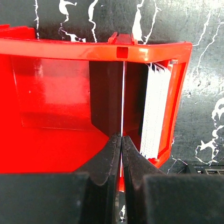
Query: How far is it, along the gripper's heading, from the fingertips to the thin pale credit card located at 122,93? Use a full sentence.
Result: Along the tool axis, the thin pale credit card located at 122,93 sits beyond the tool tip by 0.034 m.
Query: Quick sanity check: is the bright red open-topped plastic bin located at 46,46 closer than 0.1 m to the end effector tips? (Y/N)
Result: Y
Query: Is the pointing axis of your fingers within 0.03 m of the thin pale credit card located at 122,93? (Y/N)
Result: Y
